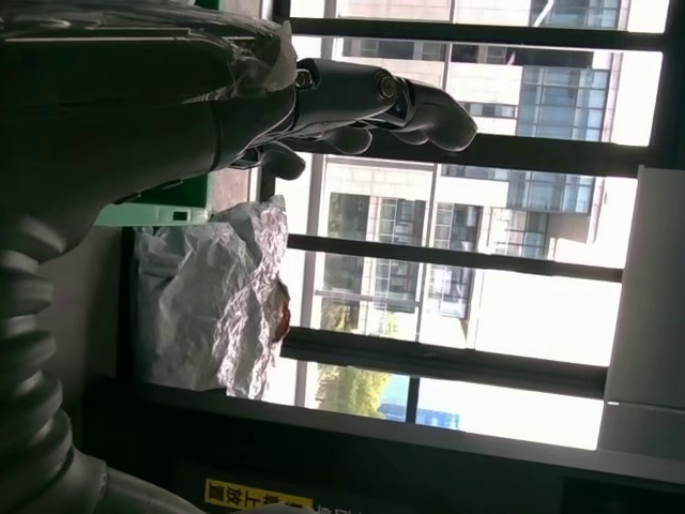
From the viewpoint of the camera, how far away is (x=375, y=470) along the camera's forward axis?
0.32 metres

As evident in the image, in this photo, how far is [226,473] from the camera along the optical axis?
33.9 cm

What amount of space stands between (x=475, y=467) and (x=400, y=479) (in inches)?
2.01

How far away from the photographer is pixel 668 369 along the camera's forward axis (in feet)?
4.75

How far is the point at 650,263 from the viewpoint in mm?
1431

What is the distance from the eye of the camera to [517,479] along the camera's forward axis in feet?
0.98

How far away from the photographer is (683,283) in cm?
141.3

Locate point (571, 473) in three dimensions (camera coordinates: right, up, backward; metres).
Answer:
(0.150, -0.142, -0.297)

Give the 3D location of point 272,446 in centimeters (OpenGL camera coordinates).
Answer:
(-5.0, -13.5, -33.1)

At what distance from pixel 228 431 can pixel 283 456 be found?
4.5 centimetres

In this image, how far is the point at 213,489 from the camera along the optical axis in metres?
0.34

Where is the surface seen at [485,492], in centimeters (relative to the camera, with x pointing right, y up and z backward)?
(9.5, -15.6, -30.3)

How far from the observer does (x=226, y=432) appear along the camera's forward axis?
339 millimetres

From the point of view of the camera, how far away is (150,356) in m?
0.40
